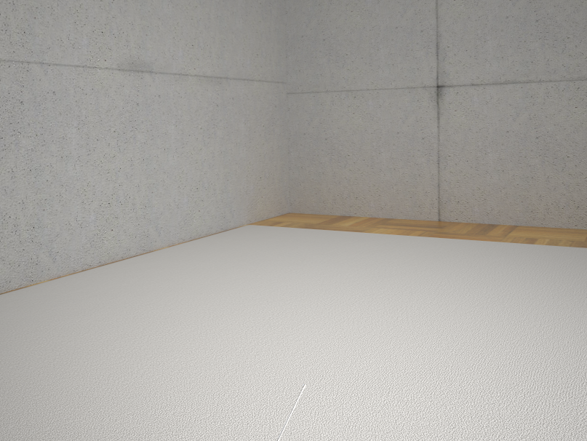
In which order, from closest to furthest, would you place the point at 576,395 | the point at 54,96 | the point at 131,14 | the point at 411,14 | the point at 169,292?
the point at 576,395, the point at 169,292, the point at 54,96, the point at 131,14, the point at 411,14

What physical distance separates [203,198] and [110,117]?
1090 mm

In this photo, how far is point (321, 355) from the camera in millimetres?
2371

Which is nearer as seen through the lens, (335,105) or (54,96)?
(54,96)

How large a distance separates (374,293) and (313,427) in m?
1.38

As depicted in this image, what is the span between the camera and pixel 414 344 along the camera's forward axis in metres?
2.46

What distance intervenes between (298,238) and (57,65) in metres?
2.02

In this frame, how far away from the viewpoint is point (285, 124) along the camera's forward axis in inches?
227

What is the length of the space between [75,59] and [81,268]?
1210mm

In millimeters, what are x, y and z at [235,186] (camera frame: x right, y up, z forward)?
(-464, 271, 5132)

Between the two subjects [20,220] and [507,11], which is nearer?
[20,220]

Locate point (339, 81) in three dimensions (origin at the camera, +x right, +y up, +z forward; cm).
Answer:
(40, 121, 549)

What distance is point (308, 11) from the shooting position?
5532mm

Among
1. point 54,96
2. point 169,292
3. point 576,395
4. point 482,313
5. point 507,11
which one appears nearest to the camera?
point 576,395

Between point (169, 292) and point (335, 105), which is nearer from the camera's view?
point (169, 292)

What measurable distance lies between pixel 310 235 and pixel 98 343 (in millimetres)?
2402

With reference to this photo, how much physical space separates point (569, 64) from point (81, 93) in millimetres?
3393

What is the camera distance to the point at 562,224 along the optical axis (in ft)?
15.7

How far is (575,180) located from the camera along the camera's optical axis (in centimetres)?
470

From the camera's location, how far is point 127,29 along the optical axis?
397 cm

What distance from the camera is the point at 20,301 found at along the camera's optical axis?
3178 millimetres

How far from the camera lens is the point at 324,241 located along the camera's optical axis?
4.49 m

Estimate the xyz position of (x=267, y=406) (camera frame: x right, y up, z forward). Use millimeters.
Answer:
(-78, -549, 1975)
